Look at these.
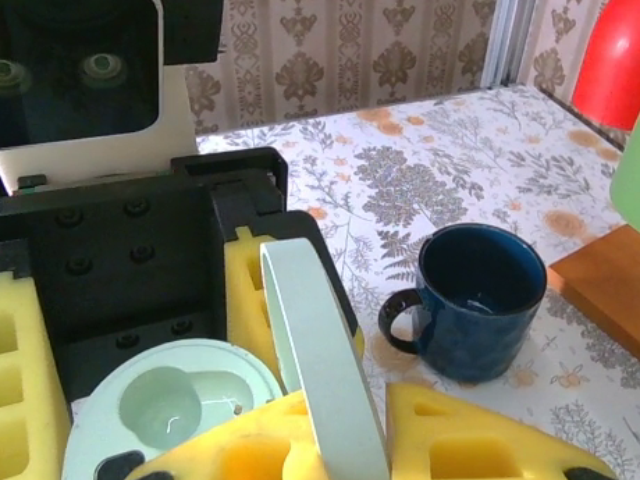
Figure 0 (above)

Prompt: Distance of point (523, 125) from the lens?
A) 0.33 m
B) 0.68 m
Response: B

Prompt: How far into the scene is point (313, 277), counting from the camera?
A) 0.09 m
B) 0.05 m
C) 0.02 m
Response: A

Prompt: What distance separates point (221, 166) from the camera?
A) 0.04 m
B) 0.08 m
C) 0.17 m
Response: C

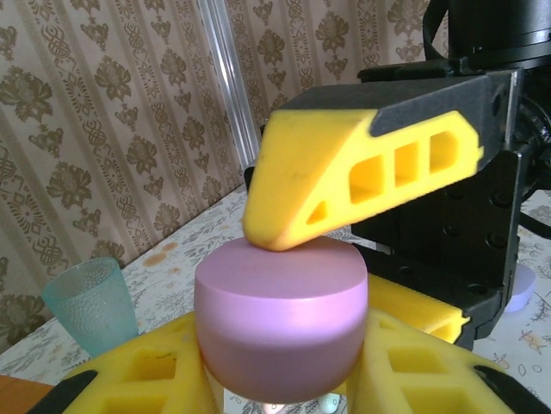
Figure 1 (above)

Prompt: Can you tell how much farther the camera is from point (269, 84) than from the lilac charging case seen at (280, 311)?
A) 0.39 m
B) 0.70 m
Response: B

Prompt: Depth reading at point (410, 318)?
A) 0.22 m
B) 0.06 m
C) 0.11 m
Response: C

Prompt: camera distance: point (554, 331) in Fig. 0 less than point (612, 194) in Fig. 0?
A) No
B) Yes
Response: A

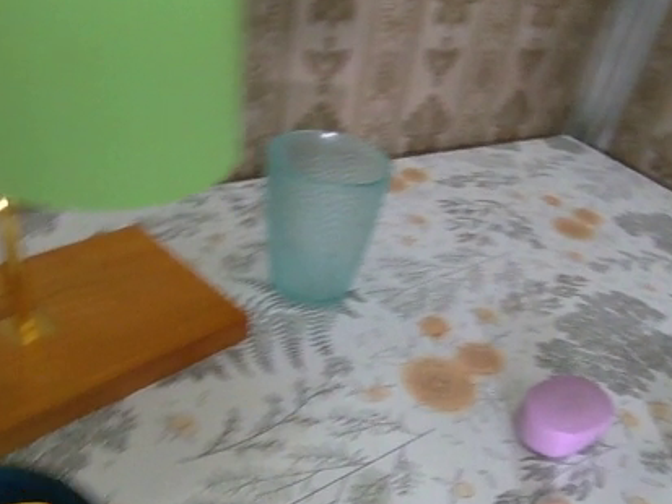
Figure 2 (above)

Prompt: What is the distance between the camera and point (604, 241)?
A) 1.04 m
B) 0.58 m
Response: B

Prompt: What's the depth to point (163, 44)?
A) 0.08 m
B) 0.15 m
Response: B

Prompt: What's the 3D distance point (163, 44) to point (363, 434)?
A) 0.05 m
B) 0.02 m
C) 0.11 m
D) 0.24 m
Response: D

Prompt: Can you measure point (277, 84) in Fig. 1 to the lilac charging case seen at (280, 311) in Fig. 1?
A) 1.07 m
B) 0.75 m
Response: B

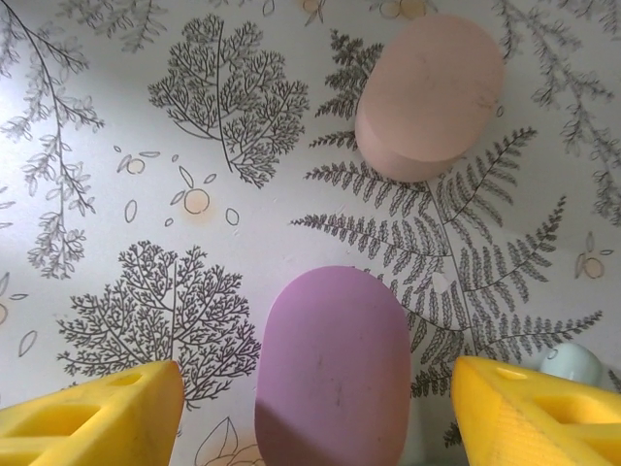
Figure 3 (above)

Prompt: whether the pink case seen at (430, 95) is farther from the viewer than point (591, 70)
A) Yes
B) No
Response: B

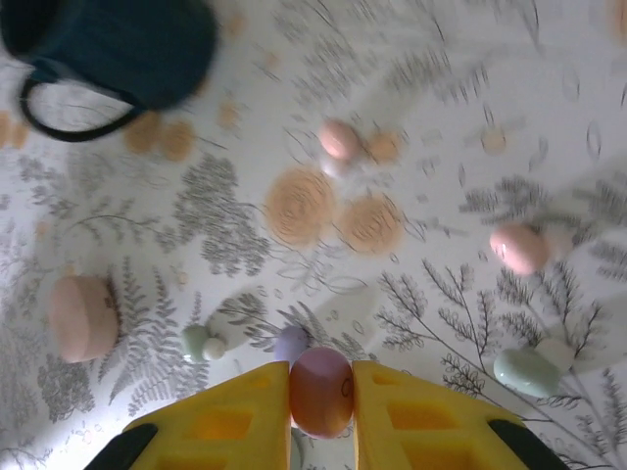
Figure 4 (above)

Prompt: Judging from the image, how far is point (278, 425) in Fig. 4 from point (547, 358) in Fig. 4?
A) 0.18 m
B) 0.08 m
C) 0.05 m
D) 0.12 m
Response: D

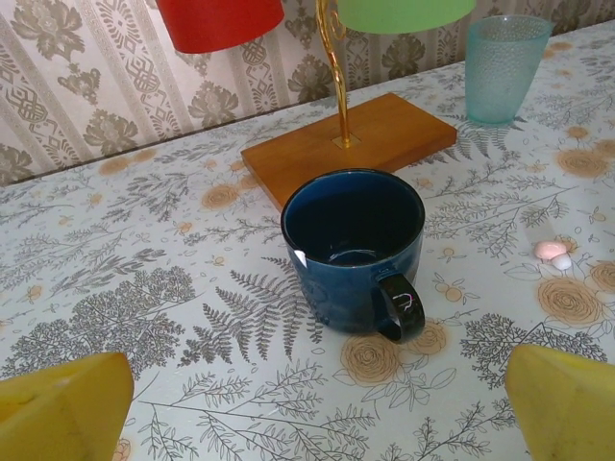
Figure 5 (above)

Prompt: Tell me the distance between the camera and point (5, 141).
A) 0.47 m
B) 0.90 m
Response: A

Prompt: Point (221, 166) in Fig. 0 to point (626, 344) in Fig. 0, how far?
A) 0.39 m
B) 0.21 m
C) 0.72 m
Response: A

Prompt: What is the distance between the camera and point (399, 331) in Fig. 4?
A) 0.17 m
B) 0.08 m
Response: A

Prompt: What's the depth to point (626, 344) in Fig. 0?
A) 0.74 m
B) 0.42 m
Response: B

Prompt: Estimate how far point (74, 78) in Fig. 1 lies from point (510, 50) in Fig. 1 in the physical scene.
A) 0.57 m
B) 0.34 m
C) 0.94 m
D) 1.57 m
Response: A

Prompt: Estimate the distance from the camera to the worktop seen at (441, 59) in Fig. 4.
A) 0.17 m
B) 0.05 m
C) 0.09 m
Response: A

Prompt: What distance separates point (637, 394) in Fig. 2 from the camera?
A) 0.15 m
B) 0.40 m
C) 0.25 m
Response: B

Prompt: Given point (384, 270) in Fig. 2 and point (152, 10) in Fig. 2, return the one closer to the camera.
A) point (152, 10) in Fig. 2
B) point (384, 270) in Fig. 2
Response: A

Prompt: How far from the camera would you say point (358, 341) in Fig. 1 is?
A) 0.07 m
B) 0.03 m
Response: A

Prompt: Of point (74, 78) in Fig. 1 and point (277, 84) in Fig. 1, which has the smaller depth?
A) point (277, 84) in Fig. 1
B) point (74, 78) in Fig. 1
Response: B

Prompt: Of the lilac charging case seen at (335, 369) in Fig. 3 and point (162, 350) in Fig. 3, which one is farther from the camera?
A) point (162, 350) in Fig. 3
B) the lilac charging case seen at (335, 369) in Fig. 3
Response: A

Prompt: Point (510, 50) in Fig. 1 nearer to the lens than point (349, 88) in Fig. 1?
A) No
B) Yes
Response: A

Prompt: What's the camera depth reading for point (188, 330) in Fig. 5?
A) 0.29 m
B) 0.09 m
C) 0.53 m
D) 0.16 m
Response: A

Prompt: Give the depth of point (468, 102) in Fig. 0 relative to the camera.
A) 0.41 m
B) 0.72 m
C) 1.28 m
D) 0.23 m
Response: B

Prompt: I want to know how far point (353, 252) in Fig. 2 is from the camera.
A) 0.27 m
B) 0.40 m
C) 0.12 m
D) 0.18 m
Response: B

